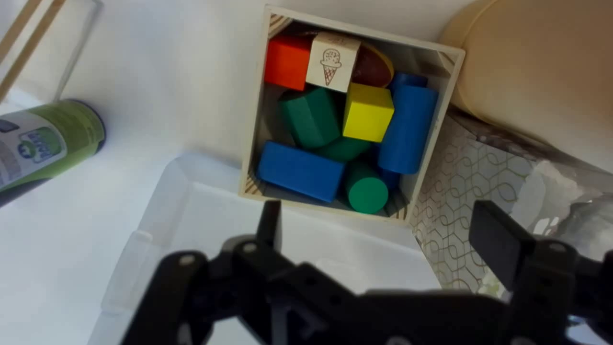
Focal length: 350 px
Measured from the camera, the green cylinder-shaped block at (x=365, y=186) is 25.6 cm away.
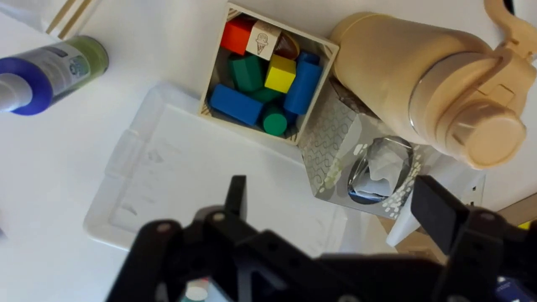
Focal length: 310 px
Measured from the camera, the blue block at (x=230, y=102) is 37.0 cm away.
